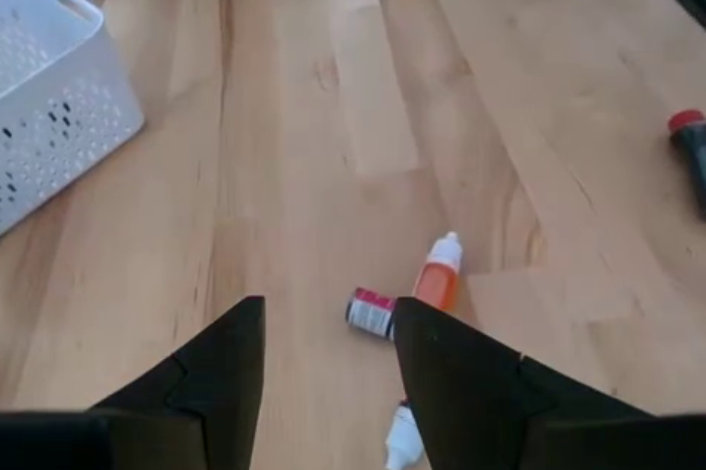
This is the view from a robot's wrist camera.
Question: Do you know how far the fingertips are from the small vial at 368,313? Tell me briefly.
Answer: My estimate: 129 millimeters.

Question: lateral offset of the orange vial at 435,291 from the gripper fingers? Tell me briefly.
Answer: Close to 61 millimeters to the right.

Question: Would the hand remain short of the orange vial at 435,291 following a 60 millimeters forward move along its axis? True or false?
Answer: True.

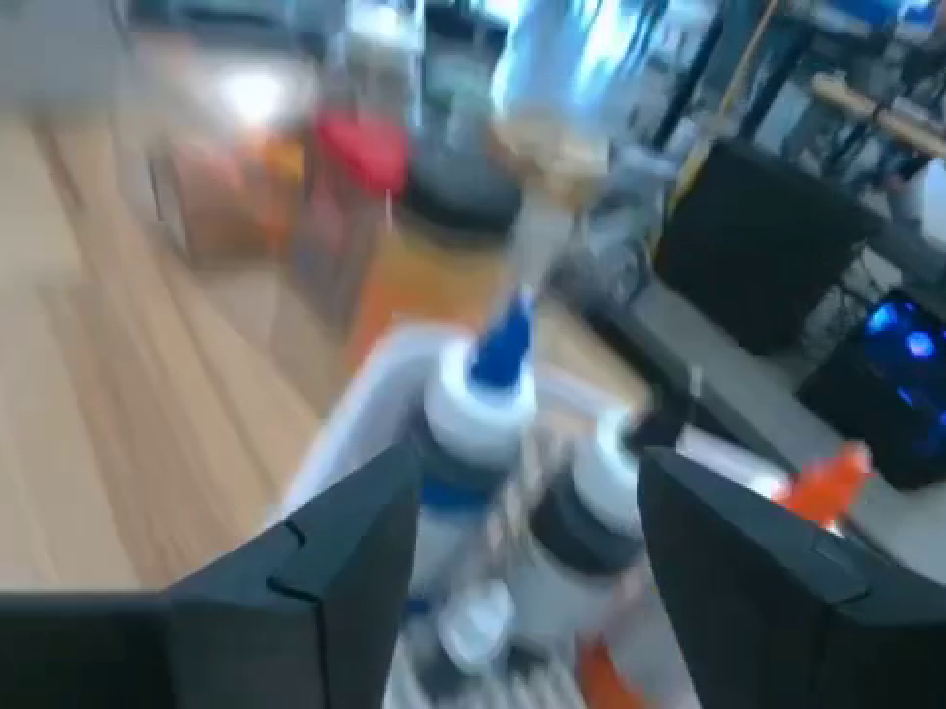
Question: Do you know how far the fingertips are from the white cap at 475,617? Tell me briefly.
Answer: My estimate: 93 millimeters.

